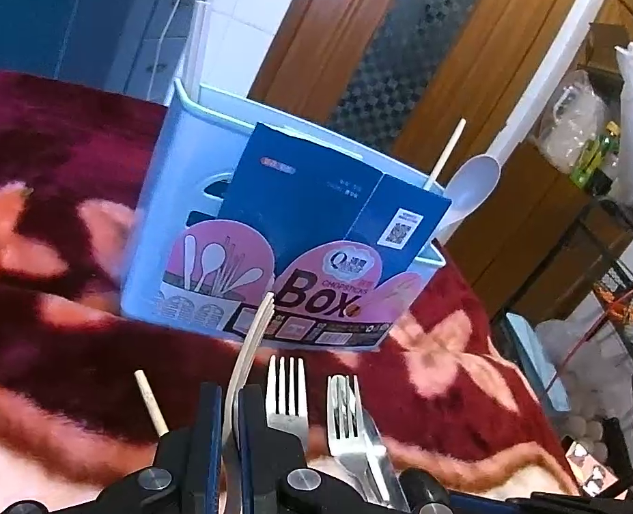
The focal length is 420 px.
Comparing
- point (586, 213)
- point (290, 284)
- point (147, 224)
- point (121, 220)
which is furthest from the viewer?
point (586, 213)

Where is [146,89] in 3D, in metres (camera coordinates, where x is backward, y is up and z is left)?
(-1.244, 0.570, 0.540)

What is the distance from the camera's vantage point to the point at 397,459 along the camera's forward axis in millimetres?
223

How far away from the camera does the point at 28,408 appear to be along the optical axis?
133mm

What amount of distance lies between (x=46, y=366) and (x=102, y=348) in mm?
30

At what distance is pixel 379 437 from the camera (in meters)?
0.22

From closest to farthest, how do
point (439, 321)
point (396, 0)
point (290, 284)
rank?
point (290, 284)
point (439, 321)
point (396, 0)

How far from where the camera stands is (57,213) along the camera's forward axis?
0.23 metres

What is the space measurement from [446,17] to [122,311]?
1.48m

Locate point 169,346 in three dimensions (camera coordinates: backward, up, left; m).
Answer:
(-0.202, -0.046, 0.074)

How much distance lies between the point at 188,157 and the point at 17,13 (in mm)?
646

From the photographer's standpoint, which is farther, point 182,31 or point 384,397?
point 182,31

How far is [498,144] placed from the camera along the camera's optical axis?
146.1cm

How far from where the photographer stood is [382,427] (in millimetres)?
236

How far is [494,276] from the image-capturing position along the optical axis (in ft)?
3.84

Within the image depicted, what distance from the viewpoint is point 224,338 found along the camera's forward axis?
22.8 cm

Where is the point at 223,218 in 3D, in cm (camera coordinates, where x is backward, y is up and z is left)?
(-18.5, 1.7, 4.1)

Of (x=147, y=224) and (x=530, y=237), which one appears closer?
(x=147, y=224)

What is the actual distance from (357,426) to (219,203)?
139mm

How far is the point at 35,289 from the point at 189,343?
0.311 ft

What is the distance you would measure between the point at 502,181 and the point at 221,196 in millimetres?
1376

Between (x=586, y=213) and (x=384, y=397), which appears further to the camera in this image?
(x=586, y=213)

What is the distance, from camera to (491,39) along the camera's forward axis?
127.2 cm
